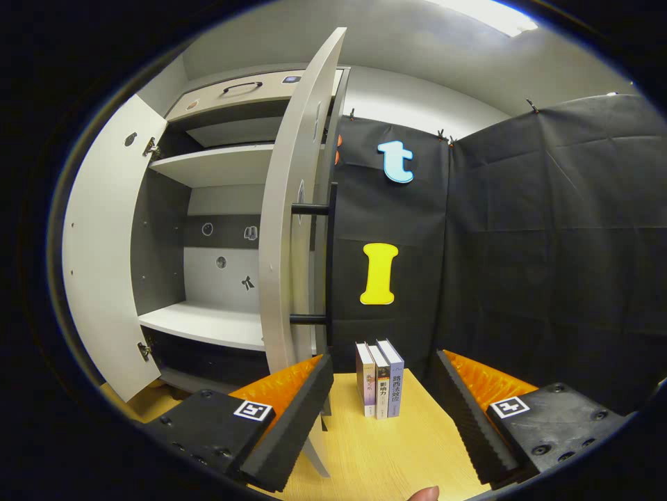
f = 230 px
If I'm looking through this camera, how far away is the surface at (374, 342)? Use a full sentence. Answer: The surface at (374, 342) is at a depth of 100.8 centimeters.
When you look at this picture and think about how far things are from the camera, which would you say is nearer, the surface at (240, 213) or the surface at (463, 367)? Use a full sentence. Answer: In the comparison between the surface at (240, 213) and the surface at (463, 367), the closer to the camera is the surface at (463, 367).
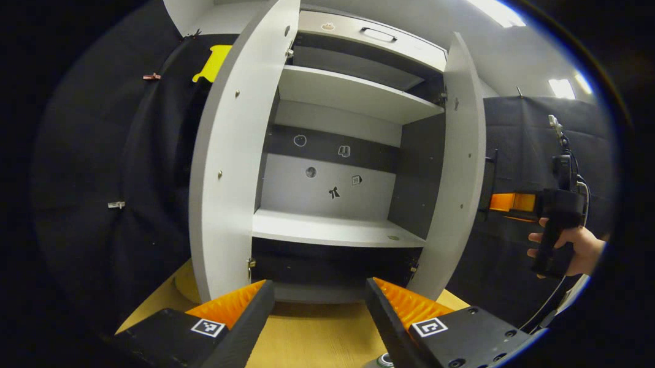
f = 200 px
If I'm looking through this camera, how far away is the surface at (379, 93)? Use a full sentence. Answer: The surface at (379, 93) is at a depth of 49.0 centimeters.
When you look at this picture and think about how far things are from the camera, which would you say is nearer, the surface at (451, 152) or the surface at (400, 191)? Use a full sentence. Answer: In the comparison between the surface at (451, 152) and the surface at (400, 191), the closer to the camera is the surface at (451, 152).
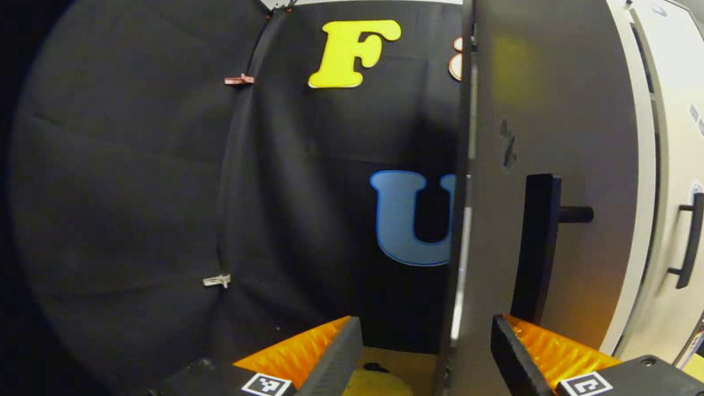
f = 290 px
If I'm looking through this camera, how far away is the surface at (282, 210)? Use a full sentence. Answer: The surface at (282, 210) is at a depth of 89.4 centimeters.
When you look at this picture and think about how far things are from the camera, which would you say is nearer, the surface at (504, 128) or the surface at (279, 100)? Use a full sentence. Answer: In the comparison between the surface at (504, 128) and the surface at (279, 100), the closer to the camera is the surface at (504, 128).
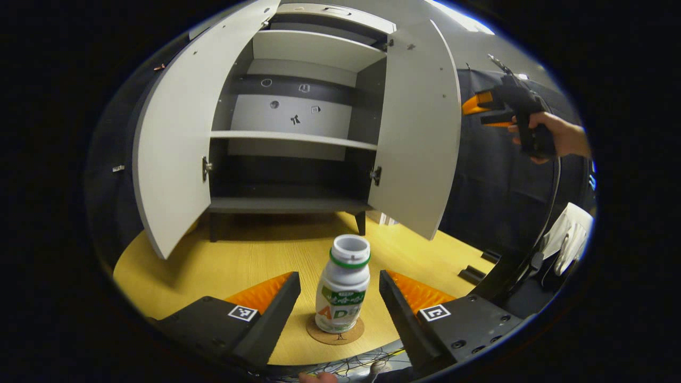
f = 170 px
If I'm looking through this camera, how far away is the surface at (225, 139)? Use a full sentence. Answer: The surface at (225, 139) is at a depth of 47.2 centimeters.
When you look at this picture and think about how far things are from the camera, which would you say is nearer, the surface at (340, 107) or the surface at (270, 84)? Use a full sentence. Answer: In the comparison between the surface at (340, 107) and the surface at (270, 84), the closer to the camera is the surface at (270, 84).
